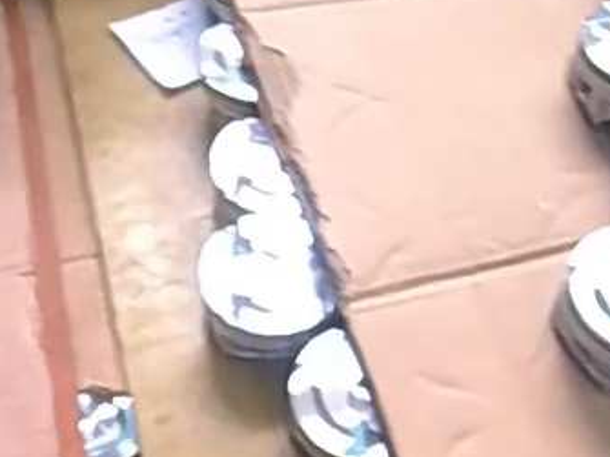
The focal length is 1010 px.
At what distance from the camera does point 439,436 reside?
21.87 inches

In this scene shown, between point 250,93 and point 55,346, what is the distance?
0.696 feet

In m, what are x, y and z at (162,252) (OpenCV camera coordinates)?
(-0.093, 0.015, 0.688)

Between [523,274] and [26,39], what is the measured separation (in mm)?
434

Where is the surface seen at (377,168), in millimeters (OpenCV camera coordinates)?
(48, -40, 665)

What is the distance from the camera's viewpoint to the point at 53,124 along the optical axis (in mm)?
760

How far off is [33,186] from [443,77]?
0.298 m

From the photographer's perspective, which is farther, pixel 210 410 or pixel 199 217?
pixel 199 217

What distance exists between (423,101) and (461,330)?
192 mm

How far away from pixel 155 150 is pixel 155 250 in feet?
0.308

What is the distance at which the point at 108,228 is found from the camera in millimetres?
706

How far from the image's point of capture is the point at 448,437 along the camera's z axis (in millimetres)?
555

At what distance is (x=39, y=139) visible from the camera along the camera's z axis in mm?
753

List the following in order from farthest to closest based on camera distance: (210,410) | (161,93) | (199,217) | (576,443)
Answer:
(161,93) > (199,217) > (210,410) > (576,443)

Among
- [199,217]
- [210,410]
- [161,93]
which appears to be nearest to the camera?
[210,410]

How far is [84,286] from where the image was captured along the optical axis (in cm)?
68.7

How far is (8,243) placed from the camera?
70.1 cm

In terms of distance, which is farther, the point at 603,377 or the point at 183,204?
the point at 183,204

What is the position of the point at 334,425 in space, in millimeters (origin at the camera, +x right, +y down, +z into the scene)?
(17, 110, 573)

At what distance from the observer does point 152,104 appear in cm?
77.2

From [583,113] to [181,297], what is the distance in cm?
30.1

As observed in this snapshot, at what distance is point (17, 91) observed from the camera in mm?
776

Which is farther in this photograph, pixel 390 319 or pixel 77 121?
pixel 77 121
